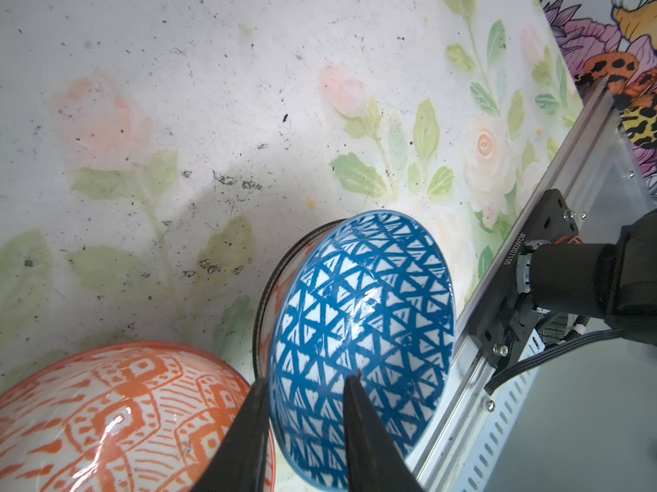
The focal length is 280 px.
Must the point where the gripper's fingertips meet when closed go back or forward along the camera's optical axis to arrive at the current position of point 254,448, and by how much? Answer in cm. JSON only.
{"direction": "back", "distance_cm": 3.1}

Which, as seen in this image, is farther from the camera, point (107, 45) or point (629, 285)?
point (629, 285)

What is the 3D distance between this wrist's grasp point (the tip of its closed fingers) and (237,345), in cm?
9.4

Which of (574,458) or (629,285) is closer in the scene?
(629,285)

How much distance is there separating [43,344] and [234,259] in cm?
10.0

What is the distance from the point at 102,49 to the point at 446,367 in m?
0.250

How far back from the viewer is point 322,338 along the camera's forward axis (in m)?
0.168

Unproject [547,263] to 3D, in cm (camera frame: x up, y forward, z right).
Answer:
(-1.4, 27.8, 20.5)

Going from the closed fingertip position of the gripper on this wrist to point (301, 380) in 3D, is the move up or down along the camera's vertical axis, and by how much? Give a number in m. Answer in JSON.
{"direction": "down", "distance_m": 0.020}

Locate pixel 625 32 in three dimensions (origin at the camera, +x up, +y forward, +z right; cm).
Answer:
(25.5, 37.5, 37.7)

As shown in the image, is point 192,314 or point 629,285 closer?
point 192,314

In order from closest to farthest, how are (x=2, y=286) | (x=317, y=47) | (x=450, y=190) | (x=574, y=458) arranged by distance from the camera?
(x=2, y=286), (x=317, y=47), (x=450, y=190), (x=574, y=458)

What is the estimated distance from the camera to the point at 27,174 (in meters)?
0.125

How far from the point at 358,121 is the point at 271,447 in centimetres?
20.3

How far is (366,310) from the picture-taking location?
7.02 inches

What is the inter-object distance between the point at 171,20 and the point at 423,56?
0.675ft

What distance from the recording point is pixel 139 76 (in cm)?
14.7

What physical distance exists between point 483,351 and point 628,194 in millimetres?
367

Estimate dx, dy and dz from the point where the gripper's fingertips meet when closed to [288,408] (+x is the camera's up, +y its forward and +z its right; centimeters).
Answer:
(-2.4, 3.6, -1.1)

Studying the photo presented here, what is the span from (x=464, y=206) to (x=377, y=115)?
0.395 feet

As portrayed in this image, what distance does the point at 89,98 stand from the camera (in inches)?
5.38

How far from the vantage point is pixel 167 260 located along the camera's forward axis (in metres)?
0.155

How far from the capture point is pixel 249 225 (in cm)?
17.7

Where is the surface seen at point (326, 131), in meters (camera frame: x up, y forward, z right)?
(0.080, 0.204, -0.003)

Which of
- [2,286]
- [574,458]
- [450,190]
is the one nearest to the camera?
[2,286]

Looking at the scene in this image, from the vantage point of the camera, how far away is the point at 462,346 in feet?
0.900

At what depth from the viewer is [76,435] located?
0.402 ft
